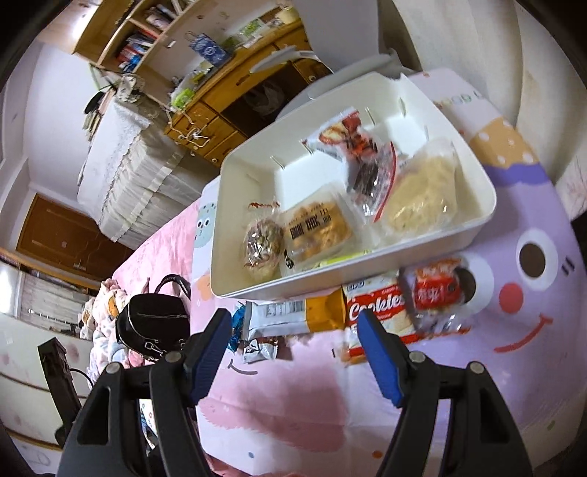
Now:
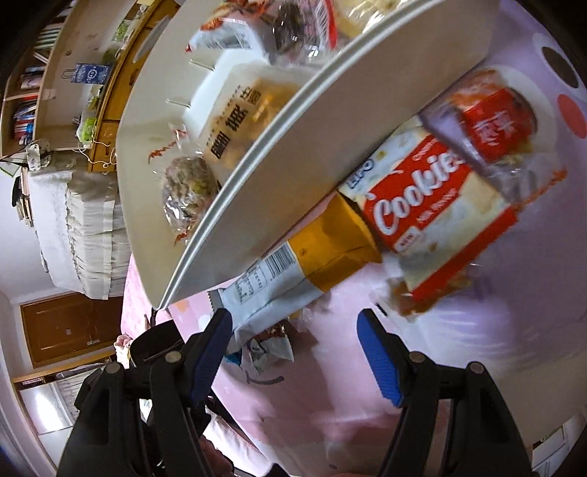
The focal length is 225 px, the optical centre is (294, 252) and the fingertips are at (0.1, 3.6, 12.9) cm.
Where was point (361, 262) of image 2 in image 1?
[334, 327]
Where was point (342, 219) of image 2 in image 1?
[336, 303]
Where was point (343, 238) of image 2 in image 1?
[332, 311]
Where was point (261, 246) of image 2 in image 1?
[290, 293]
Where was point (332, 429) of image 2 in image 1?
[269, 421]
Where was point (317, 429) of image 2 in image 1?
[258, 418]
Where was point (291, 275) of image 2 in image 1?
[299, 316]
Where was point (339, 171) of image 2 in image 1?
[347, 279]
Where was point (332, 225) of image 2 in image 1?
[330, 303]
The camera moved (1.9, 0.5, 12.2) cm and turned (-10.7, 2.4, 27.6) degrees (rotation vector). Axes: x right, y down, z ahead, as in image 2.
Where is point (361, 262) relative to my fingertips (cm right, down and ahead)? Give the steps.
Match in image 1: (334, 327)
Lens distortion: too large to triangulate
Estimated depth ≈ 12.3 cm
Right of the camera = (x - centre x) * depth / focal length = (361 - 294) * 12.3 / 225 = 3.7 cm
Down from the camera = (y - centre y) * depth / focal length = (262 - 252) * 12.3 / 225 = 0.5 cm
Offset = (right, down, depth) - fingertips = (3.7, 0.5, 12.3) - (0.1, 3.6, 12.9) = (3.6, -3.1, -0.6) cm
Is that point where the fingertips would close? no
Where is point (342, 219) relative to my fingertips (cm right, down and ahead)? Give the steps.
Match in image 1: (336, 303)
Lens distortion: too large to triangulate
Estimated depth ≈ 12.5 cm
Right of the camera = (x - centre x) * depth / focal length = (342 - 294) * 12.5 / 225 = 2.7 cm
Down from the camera = (y - centre y) * depth / focal length = (219 - 252) * 12.5 / 225 = -1.8 cm
Offset = (right, down, depth) - fingertips = (2.7, -1.8, 12.5) - (0.1, 3.6, 12.9) = (2.6, -5.4, -0.4) cm
Is that point where the fingertips would close? no
